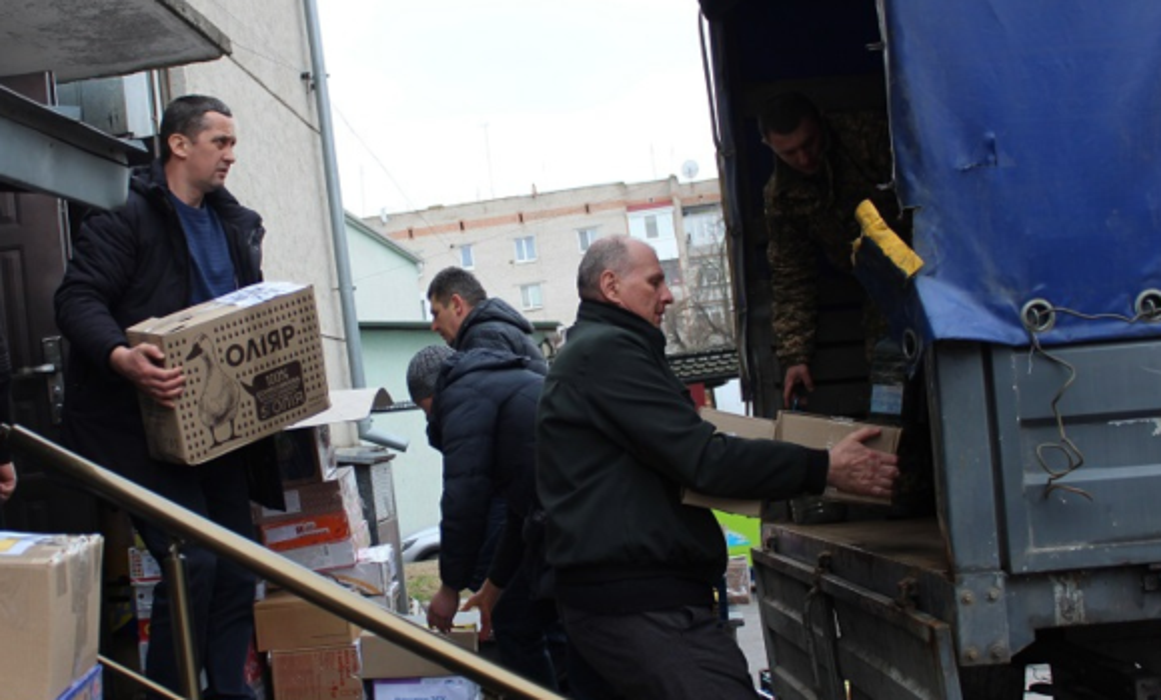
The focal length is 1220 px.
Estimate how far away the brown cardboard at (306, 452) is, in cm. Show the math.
Edges: (301, 427), (310, 483)
Real size: about 26.3 cm
Size in the image = sqrt((310 - 301)^2 + (483 - 427)^2) = 57 px
Distance from the camera = focal length * real size / size in the image = 1220 * 26.3 / 57 = 562.9 cm
